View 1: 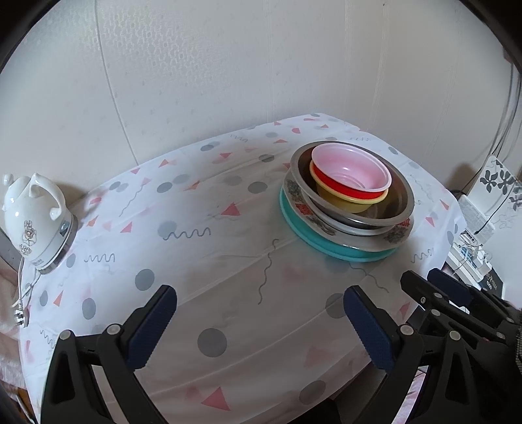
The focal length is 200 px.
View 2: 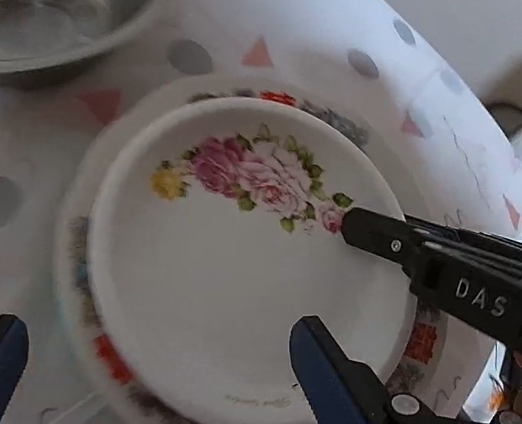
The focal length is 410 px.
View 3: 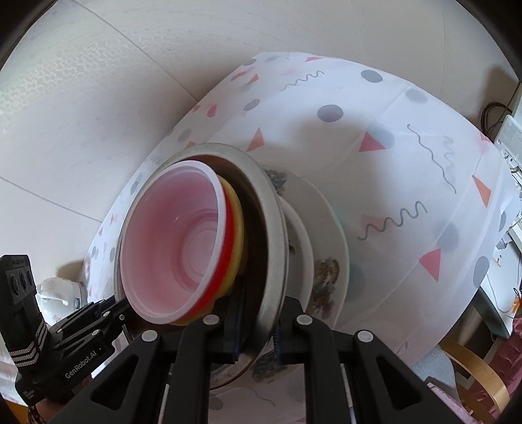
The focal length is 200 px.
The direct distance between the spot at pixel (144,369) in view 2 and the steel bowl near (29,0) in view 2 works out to 11 in.
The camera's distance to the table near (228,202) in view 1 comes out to 12 in.
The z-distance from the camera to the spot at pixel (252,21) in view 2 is 12 in.
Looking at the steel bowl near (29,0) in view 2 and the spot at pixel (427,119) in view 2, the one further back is the spot at pixel (427,119) in view 2.
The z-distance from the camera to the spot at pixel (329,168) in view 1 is 11 in.
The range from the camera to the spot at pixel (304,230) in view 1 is 10 in.
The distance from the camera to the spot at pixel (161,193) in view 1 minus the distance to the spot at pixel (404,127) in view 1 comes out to -16 in.
